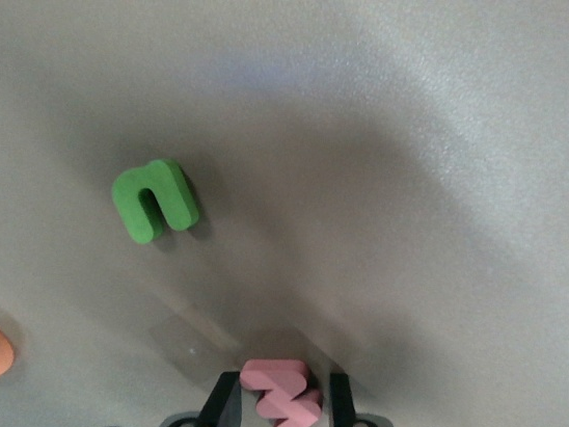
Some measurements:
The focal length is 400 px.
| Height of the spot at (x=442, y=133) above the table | 0 mm |
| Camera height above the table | 134 mm |
